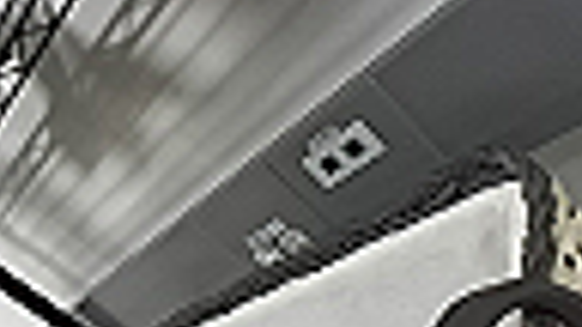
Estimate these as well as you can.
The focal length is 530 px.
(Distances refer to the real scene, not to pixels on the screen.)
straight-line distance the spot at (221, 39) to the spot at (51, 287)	51.1 cm
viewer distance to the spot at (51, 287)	78.0 cm
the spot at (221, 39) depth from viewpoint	46.9 cm
